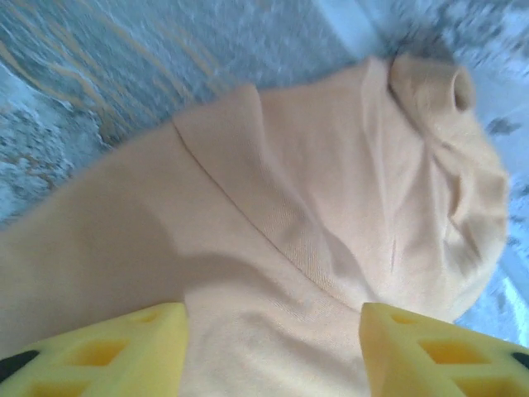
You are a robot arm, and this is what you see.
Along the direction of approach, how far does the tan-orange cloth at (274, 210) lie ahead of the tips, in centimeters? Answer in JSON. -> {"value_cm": 3.1}
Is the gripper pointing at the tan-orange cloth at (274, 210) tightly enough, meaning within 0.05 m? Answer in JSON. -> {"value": true}
